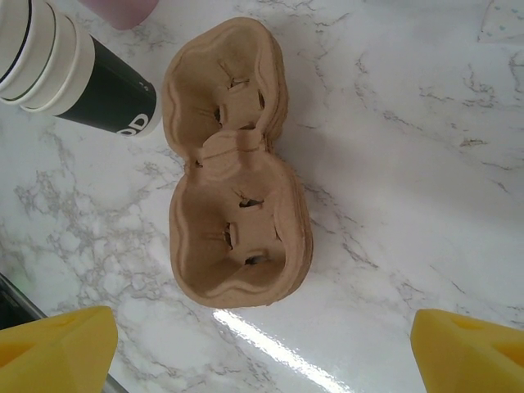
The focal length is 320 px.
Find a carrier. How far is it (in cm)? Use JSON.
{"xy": [233, 164], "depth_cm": 22.8}
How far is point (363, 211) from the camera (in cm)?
24.0
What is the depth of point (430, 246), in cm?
21.7
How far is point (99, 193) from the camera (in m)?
0.378
